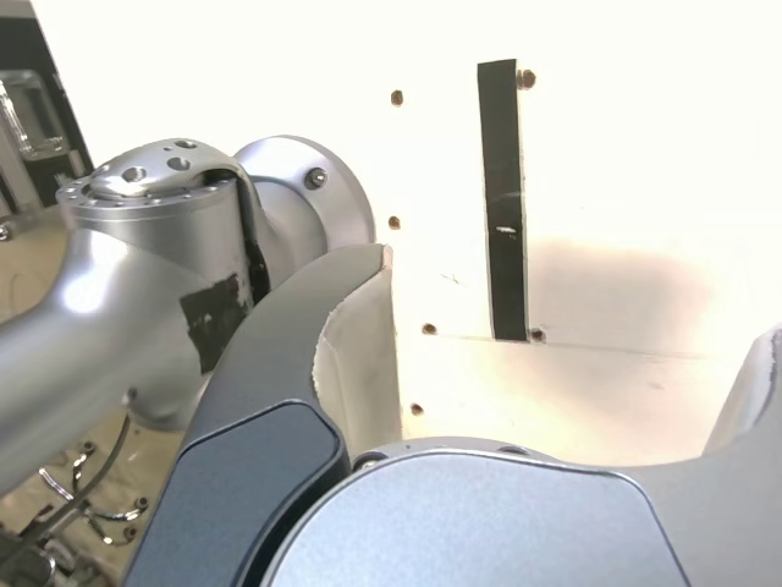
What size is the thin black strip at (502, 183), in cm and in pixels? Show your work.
True span ~ 14.8 cm
Edge pixels: (496, 62), (510, 339)
Apparent span = sqrt((510 - 496)**2 + (339 - 62)**2) = 277 px
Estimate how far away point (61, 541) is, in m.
2.73
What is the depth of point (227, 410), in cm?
7.5
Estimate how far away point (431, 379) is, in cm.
31.5
